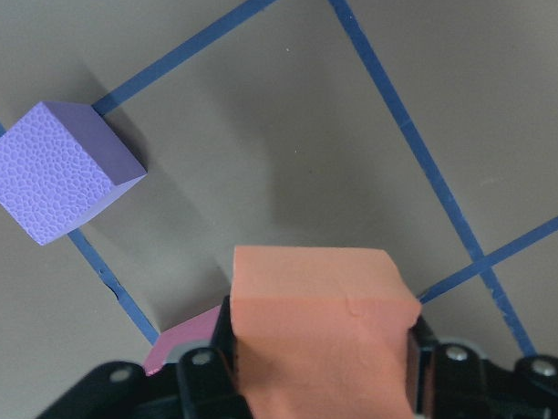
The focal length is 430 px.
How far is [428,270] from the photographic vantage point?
12.39 inches

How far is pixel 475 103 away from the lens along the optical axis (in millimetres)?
288

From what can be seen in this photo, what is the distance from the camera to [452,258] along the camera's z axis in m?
0.313

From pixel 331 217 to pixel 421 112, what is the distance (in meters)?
0.095

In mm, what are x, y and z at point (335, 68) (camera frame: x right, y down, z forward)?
(37, -94, 284)

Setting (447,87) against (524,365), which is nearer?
(524,365)

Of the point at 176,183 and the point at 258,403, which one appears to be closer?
the point at 258,403

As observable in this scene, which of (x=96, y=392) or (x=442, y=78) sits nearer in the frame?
(x=96, y=392)

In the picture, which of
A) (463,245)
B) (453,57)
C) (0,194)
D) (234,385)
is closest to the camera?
(234,385)

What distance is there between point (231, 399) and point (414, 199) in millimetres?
247

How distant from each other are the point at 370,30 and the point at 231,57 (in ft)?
0.307

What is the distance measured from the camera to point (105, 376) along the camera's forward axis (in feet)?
0.332

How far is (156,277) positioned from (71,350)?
92 millimetres

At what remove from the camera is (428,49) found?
0.280 m

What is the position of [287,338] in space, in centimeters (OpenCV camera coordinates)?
(0.3, 4.0, 13.3)

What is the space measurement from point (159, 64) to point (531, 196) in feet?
0.903

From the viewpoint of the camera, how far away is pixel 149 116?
29.2 cm

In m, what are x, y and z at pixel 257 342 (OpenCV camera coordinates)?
(-0.007, 0.042, 0.133)

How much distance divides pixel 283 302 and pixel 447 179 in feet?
0.692

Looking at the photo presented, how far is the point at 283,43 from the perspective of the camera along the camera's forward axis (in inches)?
11.04

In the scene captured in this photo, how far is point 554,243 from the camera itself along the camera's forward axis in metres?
0.310

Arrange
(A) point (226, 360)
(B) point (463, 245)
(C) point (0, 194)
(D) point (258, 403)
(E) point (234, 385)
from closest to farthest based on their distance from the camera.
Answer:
(E) point (234, 385) < (A) point (226, 360) < (D) point (258, 403) < (C) point (0, 194) < (B) point (463, 245)

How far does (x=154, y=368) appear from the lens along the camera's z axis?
26.7 cm
